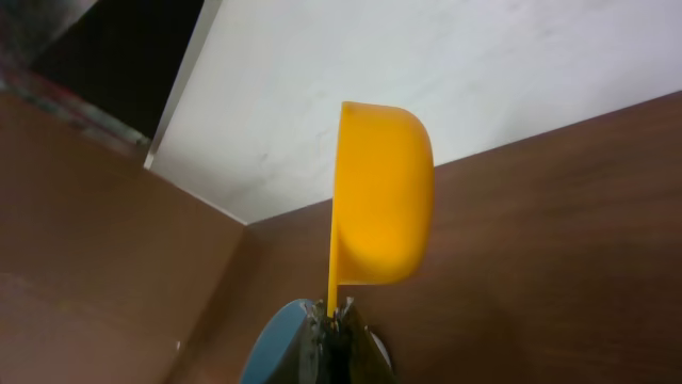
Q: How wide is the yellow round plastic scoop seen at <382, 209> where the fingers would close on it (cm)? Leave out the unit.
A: 2.9
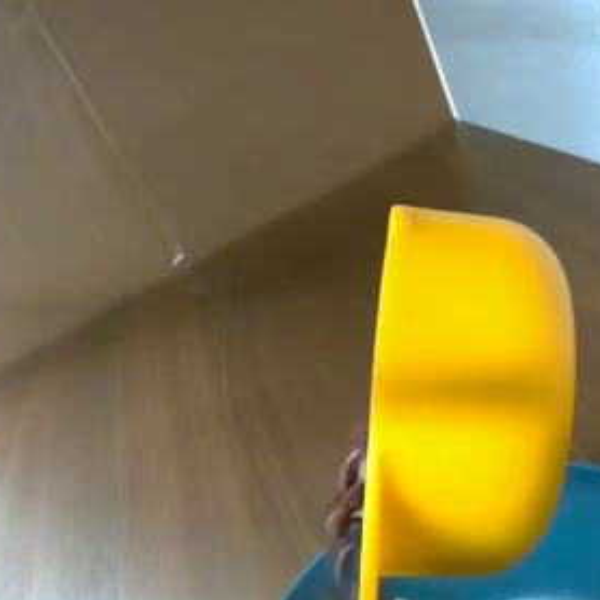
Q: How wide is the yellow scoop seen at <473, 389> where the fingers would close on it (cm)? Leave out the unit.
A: 2.9
